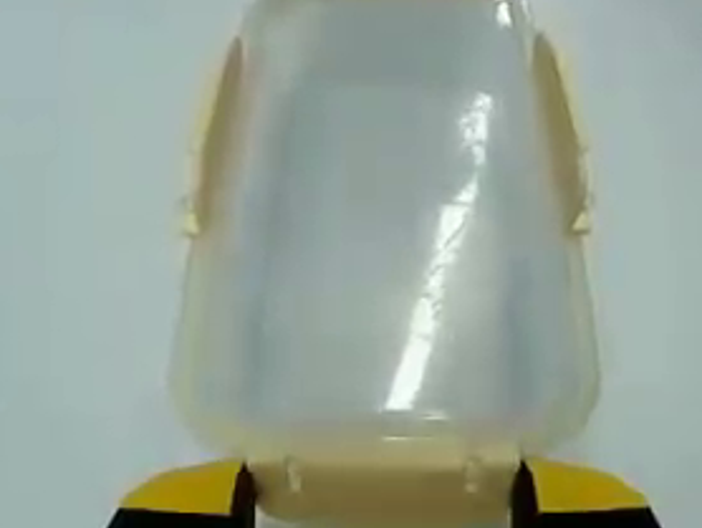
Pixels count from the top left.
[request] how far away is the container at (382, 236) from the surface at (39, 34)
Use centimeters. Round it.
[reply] 31 cm
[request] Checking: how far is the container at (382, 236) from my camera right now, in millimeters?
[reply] 204 mm
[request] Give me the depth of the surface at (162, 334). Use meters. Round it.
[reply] 0.21 m
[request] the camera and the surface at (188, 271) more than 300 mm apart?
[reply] no
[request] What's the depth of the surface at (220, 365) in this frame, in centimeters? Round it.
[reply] 19 cm
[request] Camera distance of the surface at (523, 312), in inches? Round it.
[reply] 7 in
